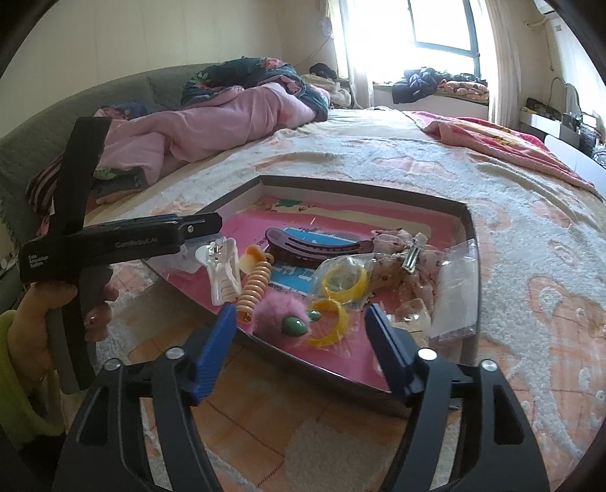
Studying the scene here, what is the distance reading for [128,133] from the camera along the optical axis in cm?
57.4

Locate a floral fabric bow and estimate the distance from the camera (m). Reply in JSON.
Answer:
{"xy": [402, 261], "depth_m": 0.170}

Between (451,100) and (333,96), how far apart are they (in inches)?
54.15

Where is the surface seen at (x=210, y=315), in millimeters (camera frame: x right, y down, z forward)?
(-62, 46, 149)

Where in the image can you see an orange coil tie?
(256, 284)

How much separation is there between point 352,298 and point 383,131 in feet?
2.53

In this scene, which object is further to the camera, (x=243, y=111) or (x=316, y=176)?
(x=243, y=111)

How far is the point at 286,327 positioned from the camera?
12.6cm

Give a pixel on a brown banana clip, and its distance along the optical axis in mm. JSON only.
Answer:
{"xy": [318, 246], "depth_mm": 228}

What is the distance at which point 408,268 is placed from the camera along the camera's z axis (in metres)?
0.16

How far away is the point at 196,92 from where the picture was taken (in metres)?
0.88

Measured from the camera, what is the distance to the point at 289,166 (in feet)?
1.62

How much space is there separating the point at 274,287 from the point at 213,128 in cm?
68.8

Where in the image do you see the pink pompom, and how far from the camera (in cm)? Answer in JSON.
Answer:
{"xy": [280, 314], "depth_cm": 13.0}

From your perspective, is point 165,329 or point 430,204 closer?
point 165,329

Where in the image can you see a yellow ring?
(333, 322)

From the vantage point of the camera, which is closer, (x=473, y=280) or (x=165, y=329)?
(x=473, y=280)

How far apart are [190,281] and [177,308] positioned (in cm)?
3.5

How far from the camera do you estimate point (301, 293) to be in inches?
7.65

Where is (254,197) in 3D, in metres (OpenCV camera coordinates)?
(-0.071, -0.081, 0.354)

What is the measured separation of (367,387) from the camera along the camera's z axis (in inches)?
3.58

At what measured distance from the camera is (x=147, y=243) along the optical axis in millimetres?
124
